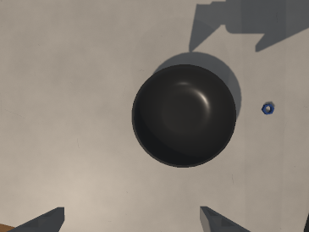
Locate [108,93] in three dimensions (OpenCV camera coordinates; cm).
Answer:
(-6.4, -3.1, 35.7)

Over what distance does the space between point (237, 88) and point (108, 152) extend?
196 millimetres

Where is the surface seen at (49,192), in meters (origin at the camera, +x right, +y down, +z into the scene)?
(-0.152, 0.111, 0.377)

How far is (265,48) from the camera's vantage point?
1.135 feet

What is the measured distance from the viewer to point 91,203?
1.237ft

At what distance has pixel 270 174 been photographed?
14.41 inches

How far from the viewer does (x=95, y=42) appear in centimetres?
34.9

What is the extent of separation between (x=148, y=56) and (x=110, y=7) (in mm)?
81

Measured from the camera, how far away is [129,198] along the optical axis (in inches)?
14.76

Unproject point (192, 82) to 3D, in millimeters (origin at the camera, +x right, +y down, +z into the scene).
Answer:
(49, -43, 343)

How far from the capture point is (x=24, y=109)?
1.190 ft

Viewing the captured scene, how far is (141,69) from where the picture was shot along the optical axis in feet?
1.156

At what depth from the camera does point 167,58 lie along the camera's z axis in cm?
35.0

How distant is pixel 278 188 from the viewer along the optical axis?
368mm
